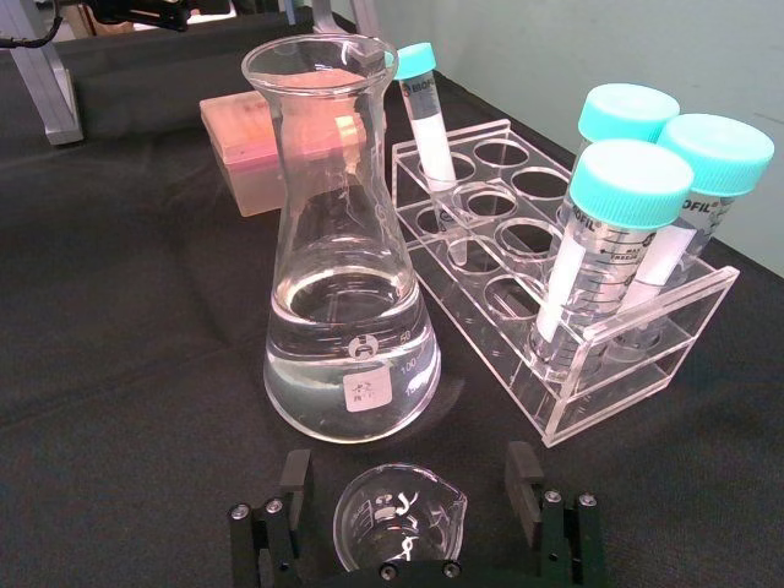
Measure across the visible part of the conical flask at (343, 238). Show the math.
Real span ≈ 15.7 cm
Opposite edges: (329, 35), (357, 441)
Apparent span = sqrt((357 - 329)^2 + (441 - 35)^2) = 407 px
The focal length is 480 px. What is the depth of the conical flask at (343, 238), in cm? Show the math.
Distance = focal length * real span / apparent span = 480 * 15.7 / 407 = 18.5 cm
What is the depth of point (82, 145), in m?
0.418
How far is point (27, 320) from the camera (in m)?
0.273
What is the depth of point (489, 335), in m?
0.252
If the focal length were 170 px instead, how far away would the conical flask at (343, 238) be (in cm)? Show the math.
Distance = focal length * real span / apparent span = 170 * 15.7 / 407 = 6.6 cm
